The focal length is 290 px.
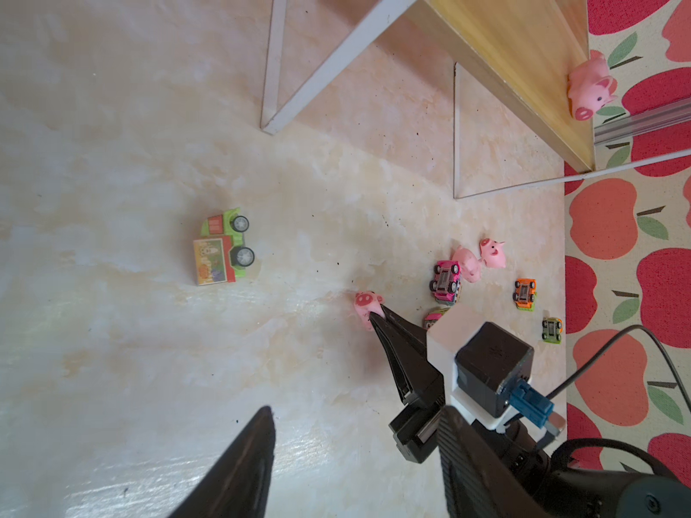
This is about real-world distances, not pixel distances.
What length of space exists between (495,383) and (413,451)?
9.0cm

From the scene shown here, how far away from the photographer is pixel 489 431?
0.656ft

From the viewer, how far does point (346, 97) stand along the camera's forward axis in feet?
1.01

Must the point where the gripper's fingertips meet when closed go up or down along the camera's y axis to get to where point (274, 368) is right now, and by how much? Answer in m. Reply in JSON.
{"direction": "down", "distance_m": 0.036}

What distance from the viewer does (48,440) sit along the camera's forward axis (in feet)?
0.56

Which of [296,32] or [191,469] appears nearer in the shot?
[191,469]

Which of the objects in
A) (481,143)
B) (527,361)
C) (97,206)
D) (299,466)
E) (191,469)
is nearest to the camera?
(527,361)

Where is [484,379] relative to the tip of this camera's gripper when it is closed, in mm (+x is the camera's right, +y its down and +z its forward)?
(73, 14, 63)

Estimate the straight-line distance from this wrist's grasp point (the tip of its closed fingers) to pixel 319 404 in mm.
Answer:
191

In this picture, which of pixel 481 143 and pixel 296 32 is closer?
pixel 296 32

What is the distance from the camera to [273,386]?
0.802 ft

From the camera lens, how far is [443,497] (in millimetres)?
364

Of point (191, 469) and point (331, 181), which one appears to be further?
point (331, 181)

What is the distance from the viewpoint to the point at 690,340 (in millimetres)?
535

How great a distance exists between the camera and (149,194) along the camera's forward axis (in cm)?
20.2

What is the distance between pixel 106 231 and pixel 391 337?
217 mm

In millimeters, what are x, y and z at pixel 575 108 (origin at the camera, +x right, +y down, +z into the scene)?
(204, -125, 246)

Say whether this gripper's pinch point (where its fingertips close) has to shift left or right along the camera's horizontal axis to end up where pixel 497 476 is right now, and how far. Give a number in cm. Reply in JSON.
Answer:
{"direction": "right", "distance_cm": 3.0}

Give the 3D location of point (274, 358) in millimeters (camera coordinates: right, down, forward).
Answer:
(-59, 77, 246)

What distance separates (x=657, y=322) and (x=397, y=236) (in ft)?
2.14

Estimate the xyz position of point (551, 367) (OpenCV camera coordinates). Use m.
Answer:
(0.433, 0.214, 0.590)

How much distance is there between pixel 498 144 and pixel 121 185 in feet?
1.79

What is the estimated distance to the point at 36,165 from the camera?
0.564 ft

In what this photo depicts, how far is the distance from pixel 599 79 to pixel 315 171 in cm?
25.4

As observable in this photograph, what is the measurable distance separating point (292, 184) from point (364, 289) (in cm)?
12.3

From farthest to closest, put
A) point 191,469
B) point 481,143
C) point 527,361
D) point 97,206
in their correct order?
point 481,143 → point 191,469 → point 97,206 → point 527,361

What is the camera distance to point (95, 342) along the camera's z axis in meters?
0.18
